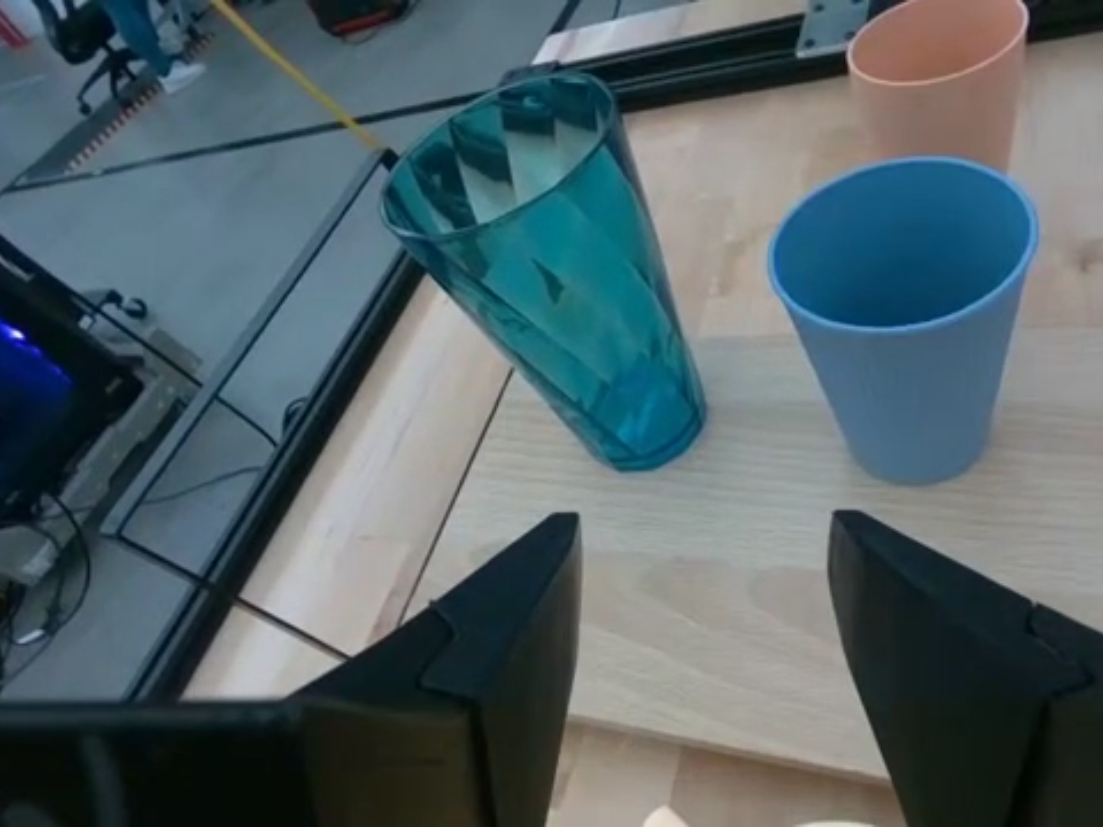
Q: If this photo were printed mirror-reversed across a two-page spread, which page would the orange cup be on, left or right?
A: left
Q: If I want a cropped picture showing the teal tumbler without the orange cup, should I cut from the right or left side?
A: right
